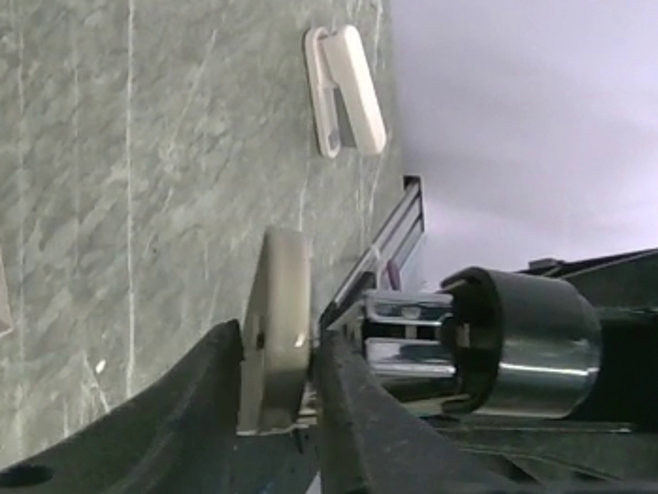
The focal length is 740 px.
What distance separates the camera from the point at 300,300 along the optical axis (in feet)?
0.438

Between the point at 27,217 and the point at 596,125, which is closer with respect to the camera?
the point at 27,217

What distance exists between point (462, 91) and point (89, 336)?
1.839 ft

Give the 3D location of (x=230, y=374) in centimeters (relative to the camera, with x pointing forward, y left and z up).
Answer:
(12.5, 1.7, -2.2)

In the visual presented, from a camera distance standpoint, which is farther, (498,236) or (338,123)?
(498,236)

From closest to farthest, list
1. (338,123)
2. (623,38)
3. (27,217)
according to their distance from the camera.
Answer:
(27,217) < (338,123) < (623,38)

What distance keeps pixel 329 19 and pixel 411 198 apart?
0.298 metres

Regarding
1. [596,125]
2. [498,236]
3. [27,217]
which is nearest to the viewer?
[27,217]

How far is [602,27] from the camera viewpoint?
731 mm

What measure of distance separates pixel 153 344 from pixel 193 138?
0.124 m

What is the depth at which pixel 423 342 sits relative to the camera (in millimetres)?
179

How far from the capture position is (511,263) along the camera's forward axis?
2.942ft

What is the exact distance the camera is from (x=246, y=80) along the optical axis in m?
0.493

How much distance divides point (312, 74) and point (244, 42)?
0.102 m

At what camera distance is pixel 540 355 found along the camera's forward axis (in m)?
0.170

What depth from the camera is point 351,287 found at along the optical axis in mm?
705

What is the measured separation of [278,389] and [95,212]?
0.259 metres

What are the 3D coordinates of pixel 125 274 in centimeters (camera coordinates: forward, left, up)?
(39.0, 10.9, -1.5)

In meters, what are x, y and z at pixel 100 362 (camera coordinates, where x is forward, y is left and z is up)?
(0.376, 0.118, -0.060)

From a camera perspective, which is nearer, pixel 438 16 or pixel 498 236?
pixel 438 16

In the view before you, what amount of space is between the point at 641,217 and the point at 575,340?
699mm

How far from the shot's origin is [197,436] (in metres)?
0.088

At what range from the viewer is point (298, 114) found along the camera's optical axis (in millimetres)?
573
